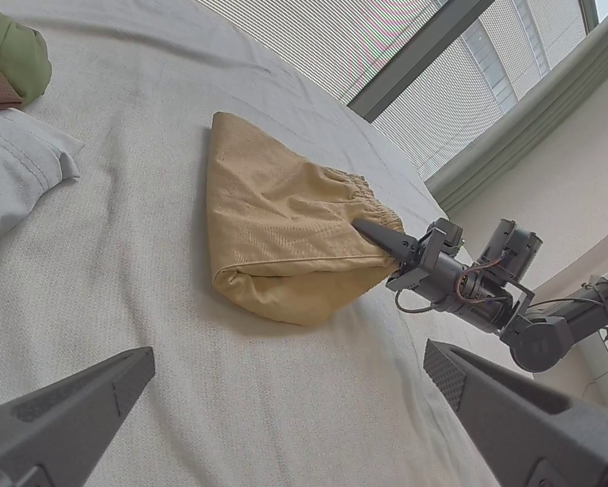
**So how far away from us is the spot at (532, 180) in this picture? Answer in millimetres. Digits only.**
1634

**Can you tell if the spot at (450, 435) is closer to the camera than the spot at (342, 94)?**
yes

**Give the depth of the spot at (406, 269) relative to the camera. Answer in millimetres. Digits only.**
308

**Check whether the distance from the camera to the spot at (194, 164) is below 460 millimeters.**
yes

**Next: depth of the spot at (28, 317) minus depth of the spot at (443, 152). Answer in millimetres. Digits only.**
-1540

